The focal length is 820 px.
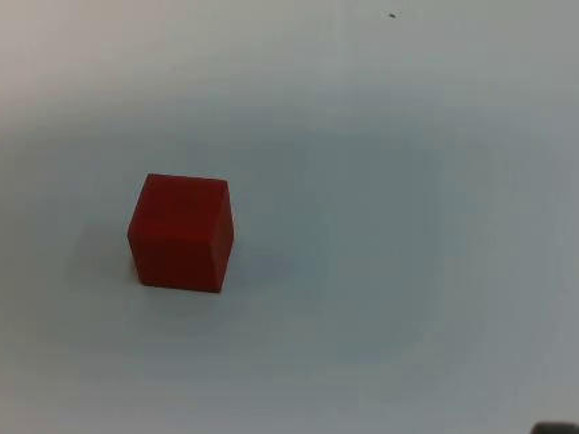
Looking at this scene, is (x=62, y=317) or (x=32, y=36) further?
(x=32, y=36)

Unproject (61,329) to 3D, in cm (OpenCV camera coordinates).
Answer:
(-13.2, 6.5, 46.8)

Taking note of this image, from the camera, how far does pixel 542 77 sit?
2.001ft

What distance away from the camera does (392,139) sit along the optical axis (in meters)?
0.570

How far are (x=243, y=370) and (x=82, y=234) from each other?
15.0 cm

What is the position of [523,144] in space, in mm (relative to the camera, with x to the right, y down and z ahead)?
(157, -48, 560)

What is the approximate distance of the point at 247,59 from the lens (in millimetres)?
641

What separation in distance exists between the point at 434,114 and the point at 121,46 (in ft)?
0.841

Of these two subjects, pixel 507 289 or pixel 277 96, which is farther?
pixel 277 96

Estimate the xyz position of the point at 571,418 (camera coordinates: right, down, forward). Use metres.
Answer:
(0.142, 0.102, 0.415)

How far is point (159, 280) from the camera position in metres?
0.480

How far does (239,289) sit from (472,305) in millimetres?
134

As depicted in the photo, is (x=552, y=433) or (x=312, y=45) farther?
(x=312, y=45)

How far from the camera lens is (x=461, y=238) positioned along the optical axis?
19.80 inches

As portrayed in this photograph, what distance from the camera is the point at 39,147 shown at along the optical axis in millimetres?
580

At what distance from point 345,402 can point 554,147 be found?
24.3 cm

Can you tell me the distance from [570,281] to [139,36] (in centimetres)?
38.8

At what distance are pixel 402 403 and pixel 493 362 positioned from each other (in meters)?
0.056

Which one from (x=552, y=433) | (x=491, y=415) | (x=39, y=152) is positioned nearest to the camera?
(x=552, y=433)

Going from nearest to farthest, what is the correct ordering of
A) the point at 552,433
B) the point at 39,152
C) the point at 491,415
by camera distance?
the point at 552,433 → the point at 491,415 → the point at 39,152

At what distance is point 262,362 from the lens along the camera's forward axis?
17.55 inches

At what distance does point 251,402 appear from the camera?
42.9cm

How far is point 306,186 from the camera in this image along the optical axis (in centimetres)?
54.1
